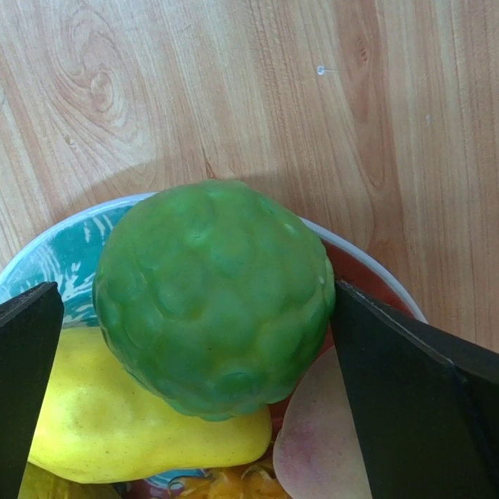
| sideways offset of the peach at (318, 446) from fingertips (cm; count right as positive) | 3.6 |
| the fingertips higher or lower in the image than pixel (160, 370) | higher |
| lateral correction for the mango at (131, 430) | left |
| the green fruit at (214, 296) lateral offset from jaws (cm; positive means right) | 0.6 |
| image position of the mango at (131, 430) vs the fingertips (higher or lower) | lower |
